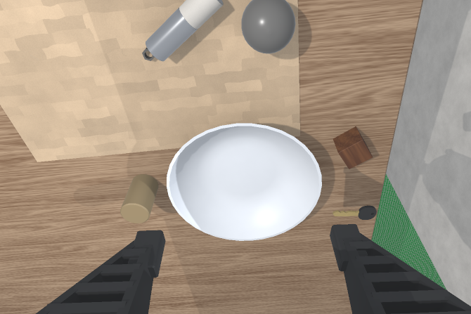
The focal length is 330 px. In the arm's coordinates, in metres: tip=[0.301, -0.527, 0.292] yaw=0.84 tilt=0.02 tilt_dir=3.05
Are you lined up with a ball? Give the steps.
Ball: at (268, 23)
Spot straight below the gripper: (246, 46)
Offset right in the picture ~ 0.016 m
Offset up in the picture ~ 0.030 m
Picture right, in the arm's axes = (cos(yaw), sin(yaw)) = (cos(0.84), sin(0.84)) = (0.667, 0.745)
Picture up, in the arm's axes = (-sin(yaw), cos(yaw)) = (-0.745, 0.667)
Move = offset right * picture right + offset up * picture up = 0.016 * (0.667, 0.745) + 0.030 * (-0.745, 0.667) = (-0.012, 0.032) m
Target = tip + move = (0.301, -0.527) + (-0.012, 0.032) = (0.289, -0.495) m
Distance to move = sqrt((-0.012)**2 + 0.032**2) = 0.034 m
Lined up (within 0.02 m)? 0.034 >= 0.02, so no
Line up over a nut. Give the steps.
Nut: at (146, 56)
Spot straight below the gripper: (246, 46)
Offset right in the picture ~ -0.089 m
Offset up in the picture ~ -0.007 m
Picture right, in the arm's axes = (cos(yaw), sin(yaw)) = (cos(0.84), sin(0.84)) = (0.667, 0.745)
Picture up, in the arm's axes = (-sin(yaw), cos(yaw)) = (-0.745, 0.667)
Move = offset right * picture right + offset up * picture up = -0.089 * (0.667, 0.745) + (-0.007) * (-0.745, 0.667) = (-0.054, -0.071) m
Target = tip + move = (0.301, -0.527) + (-0.054, -0.071) = (0.247, -0.598) m
Distance to move = sqrt((-0.054)**2 + (-0.071)**2) = 0.089 m
Lined up to begin with (within 0.02 m)? 0.089 >= 0.02, so no
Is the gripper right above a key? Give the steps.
Key: at (361, 213)
Spot straight below the gripper: (246, 46)
Offset right in the picture ~ 0.144 m
Offset up in the picture ~ -0.210 m
Picture right, in the arm's axes = (cos(yaw), sin(yaw)) = (cos(0.84), sin(0.84)) = (0.667, 0.745)
Picture up, in the arm's axes = (-sin(yaw), cos(yaw)) = (-0.745, 0.667)
Move = offset right * picture right + offset up * picture up = 0.144 * (0.667, 0.745) + (-0.210) * (-0.745, 0.667) = (0.252, -0.033) m
Target = tip + move = (0.301, -0.527) + (0.252, -0.033) = (0.553, -0.560) m
Distance to move = sqrt(0.252**2 + (-0.033)**2) = 0.254 m
Lined up (within 0.02 m)? 0.254 >= 0.02, so no
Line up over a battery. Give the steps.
Battery: at (183, 23)
Spot straight below the gripper: (246, 46)
Offset right in the picture ~ -0.049 m
Offset up in the picture ~ 0.025 m
Picture right, in the arm's axes = (cos(yaw), sin(yaw)) = (cos(0.84), sin(0.84)) = (0.667, 0.745)
Picture up, in the arm's axes = (-sin(yaw), cos(yaw)) = (-0.745, 0.667)
Move = offset right * picture right + offset up * picture up = -0.049 * (0.667, 0.745) + 0.025 * (-0.745, 0.667) = (-0.051, -0.020) m
Target = tip + move = (0.301, -0.527) + (-0.051, -0.020) = (0.250, -0.547) m
Distance to move = sqrt((-0.051)**2 + (-0.020)**2) = 0.055 m
Lined up to begin with (within 0.02 m)? 0.055 >= 0.02, so no
